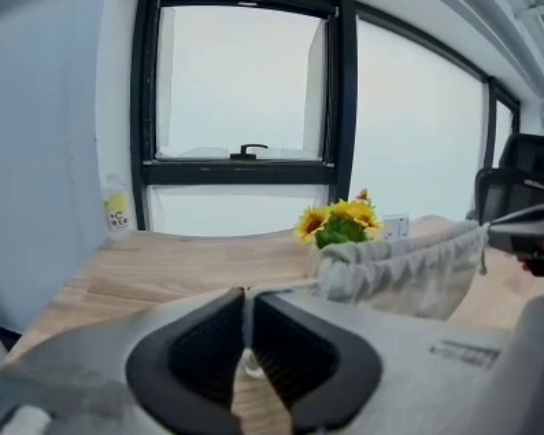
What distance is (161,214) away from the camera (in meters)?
0.847

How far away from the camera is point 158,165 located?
727 mm

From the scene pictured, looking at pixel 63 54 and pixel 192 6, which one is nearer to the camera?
pixel 63 54

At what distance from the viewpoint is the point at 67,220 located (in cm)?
45.8

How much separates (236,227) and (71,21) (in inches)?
39.54

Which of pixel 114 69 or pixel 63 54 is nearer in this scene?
pixel 63 54

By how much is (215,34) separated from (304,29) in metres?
0.410

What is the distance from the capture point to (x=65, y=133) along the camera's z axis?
0.370 metres

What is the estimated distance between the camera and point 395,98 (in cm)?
95.3

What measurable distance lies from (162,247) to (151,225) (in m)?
0.409

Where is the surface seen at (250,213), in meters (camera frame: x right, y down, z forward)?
(-0.101, -0.018, 0.966)

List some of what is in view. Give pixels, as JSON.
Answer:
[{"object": "drawstring", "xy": [282, 288]}]

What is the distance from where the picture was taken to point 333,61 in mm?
761

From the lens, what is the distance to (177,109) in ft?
2.391

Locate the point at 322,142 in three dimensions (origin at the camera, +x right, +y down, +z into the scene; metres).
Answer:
(0.247, -0.348, 0.933)

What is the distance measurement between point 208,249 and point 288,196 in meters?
0.542

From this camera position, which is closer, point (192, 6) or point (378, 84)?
point (192, 6)

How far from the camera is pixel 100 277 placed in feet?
1.166
